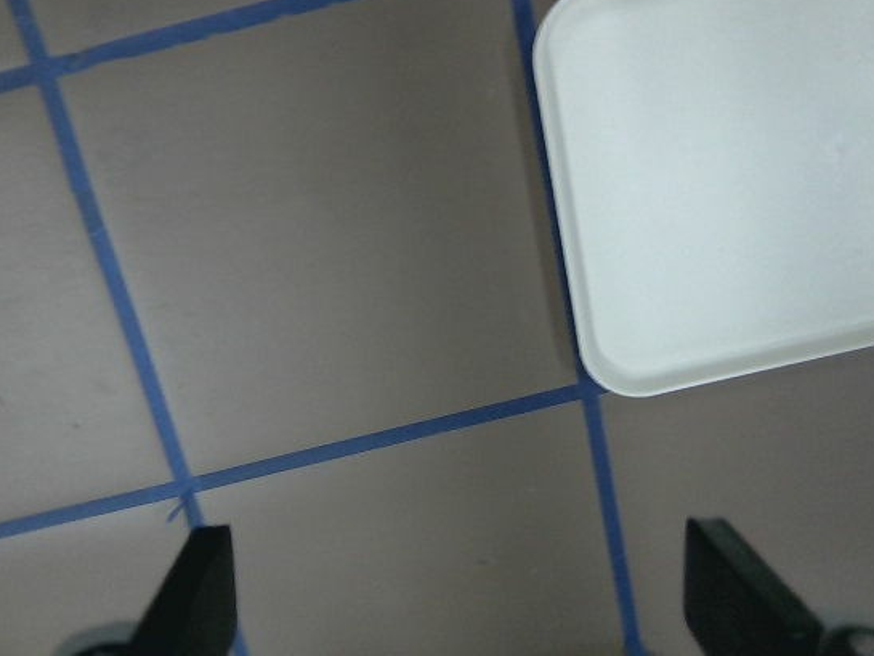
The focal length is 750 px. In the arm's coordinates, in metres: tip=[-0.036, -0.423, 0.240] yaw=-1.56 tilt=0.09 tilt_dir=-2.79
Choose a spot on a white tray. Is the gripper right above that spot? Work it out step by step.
White tray: at (725, 90)
Going straight down, the gripper lands at: (408, 286)
Error right in the image ≈ 0.166 m
Error up in the image ≈ 0.102 m
Image right, in the arm's axes = (cos(yaw), sin(yaw)) = (cos(-1.56), sin(-1.56)) = (0.011, -1.000)
Image up, in the arm's axes = (-sin(yaw), cos(yaw)) = (1.000, 0.011)
Move = error right × image right + error up × image up = 0.166 × (0.011, -1.000) + 0.102 × (1.000, 0.011) = (0.104, -0.165) m
New position = tip + move = (-0.036, -0.423) + (0.104, -0.165) = (0.068, -0.588) m
Distance to move = √(0.104² + (-0.165)²) = 0.195 m
Lined up (within 0.02 m)? 0.195 ≥ 0.02, so no
